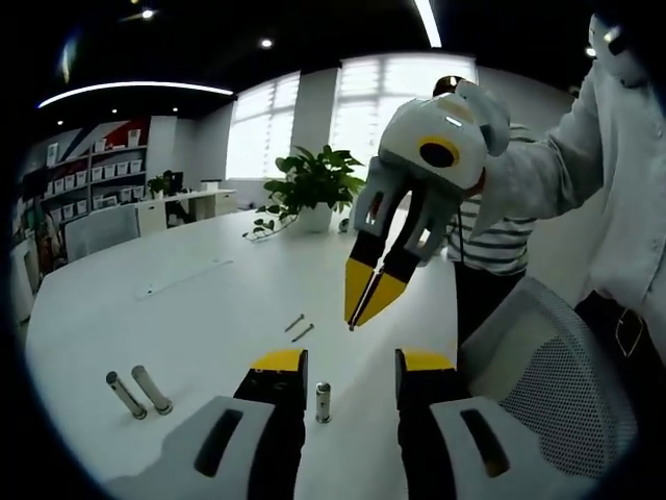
I want to know how far the surface at 197,274 is from the surface at 434,298. Answer in a sentence.
The vector from the surface at 197,274 to the surface at 434,298 has a length of 574 mm.

Given the surface at 165,277 and the surface at 261,171, return the one farther from the camera. Answer in a sentence.
Given the surface at 165,277 and the surface at 261,171, the farther one from the lens is the surface at 261,171.

How far is the surface at 434,298 from where the picture was taken? Answer in a sentence.
Along the camera's viewing axis, the surface at 434,298 is 463 mm out.

